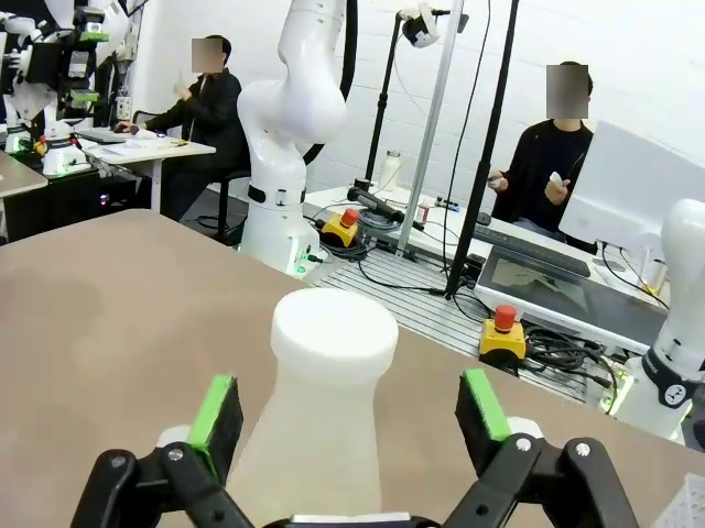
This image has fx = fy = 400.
The point at x=627, y=448 or the point at x=633, y=31: which one is farther away from the camera? Return JSON.
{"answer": "point at x=633, y=31"}
Along the viewing direction, how far away is the point at x=389, y=146, in m? Return JSON.
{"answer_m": 2.662}
Depth reading at the point at x=483, y=63, in m? Return JSON.
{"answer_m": 2.174}
What's the range from the camera to the point at x=467, y=475, in m? Return JSON.
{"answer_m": 0.288}
